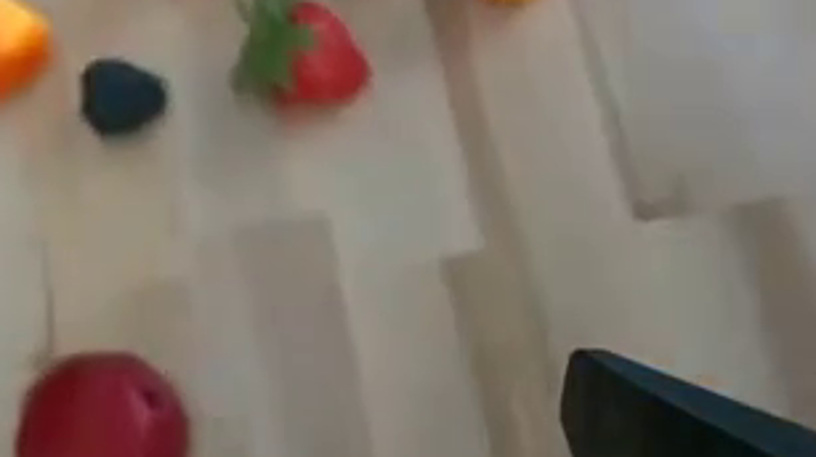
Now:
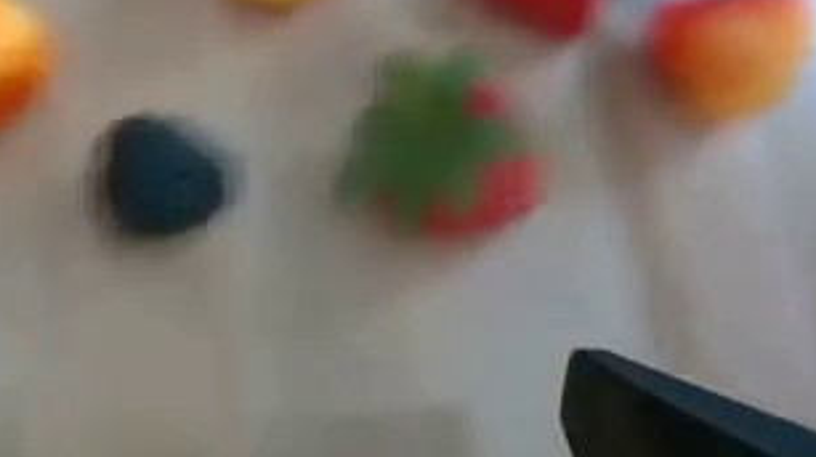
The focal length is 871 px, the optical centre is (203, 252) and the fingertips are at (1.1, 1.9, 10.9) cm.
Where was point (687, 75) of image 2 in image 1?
out of view
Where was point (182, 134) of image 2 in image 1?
[126, 69]
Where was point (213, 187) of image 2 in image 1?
[156, 98]
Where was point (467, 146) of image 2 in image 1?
[289, 45]
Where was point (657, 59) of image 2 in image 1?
out of view
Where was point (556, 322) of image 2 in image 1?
[395, 154]
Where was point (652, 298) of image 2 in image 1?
[463, 130]
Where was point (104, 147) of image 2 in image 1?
[81, 83]
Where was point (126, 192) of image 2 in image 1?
[92, 109]
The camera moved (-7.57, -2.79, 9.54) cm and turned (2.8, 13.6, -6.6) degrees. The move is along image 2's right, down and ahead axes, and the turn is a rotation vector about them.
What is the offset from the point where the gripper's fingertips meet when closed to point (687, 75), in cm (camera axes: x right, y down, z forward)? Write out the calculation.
Match in image 1: out of view, so can't triangulate
Estimated depth ≈ 18.3 cm
Right of the camera ≈ 10.3 cm
Down from the camera ≈ -3.8 cm
Offset = (right, down, depth) - fingertips = (10.3, -3.8, 18.3) - (1.1, 1.9, 10.9) = (9.2, -5.7, 7.4) cm
Would closing now pinch that exact spot? no
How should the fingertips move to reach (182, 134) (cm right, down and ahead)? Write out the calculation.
Match in image 1: (126, 69)
Lens distortion: small
Corrected for the turn = (126, 69) rotated by (-2.8, -13.6, 6.6) degrees = (-68, 85)
Disparity in x = -68 - 182 = -250 px
Pixels from centre = -68 - 203 = -271 px
Depth = (focal length · move right - pixels from centre · move ahead) / disparity = (871 · (-7.57) - (-271) · 9.54) / (-250) = (-6593.47 - (-2585.34)) / (-250) = -4008.13 / (-250) = 16.0 cm
Right of the camera = (x - centre x) · depth / focal length = (182 - 203) · 16.0 / 871 = -0.4 cm
Down from the camera = (y - centre y) · depth / focal length = (134 - 252) · 16.0 / 871 = -2.2 cm
Offset = (right, down, depth) - fingertips = (-0.4, -2.2, 16.0) - (1.1, 1.9, 10.9) = (-1.5, -4.1, 5.1) cm
Would closing now pinch that exact spot? no
